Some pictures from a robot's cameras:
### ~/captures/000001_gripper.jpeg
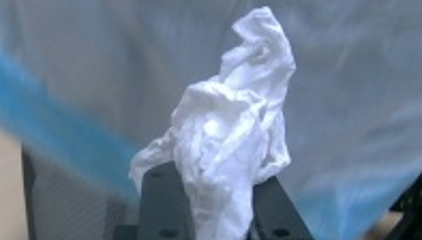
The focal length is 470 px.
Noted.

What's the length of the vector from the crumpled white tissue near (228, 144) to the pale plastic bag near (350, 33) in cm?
8.2
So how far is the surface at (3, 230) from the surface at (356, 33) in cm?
32.1
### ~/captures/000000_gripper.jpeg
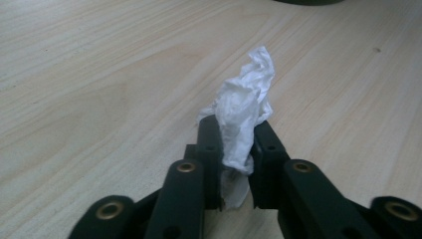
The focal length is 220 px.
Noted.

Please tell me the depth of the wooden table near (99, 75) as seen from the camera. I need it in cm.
13.2
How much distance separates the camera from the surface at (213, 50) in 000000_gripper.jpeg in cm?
15.4
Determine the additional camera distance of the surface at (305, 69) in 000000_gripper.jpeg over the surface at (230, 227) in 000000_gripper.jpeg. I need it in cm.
5.8
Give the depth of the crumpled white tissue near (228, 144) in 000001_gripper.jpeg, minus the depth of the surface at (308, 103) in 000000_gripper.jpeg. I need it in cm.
-4.7
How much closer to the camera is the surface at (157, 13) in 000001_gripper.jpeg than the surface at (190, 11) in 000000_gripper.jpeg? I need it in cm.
2.6
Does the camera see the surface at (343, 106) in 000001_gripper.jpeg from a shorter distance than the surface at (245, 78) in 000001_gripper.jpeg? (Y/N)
N
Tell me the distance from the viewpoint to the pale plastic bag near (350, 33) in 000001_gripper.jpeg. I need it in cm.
15.6
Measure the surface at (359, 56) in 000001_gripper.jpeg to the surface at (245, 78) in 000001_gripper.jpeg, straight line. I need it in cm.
7.3
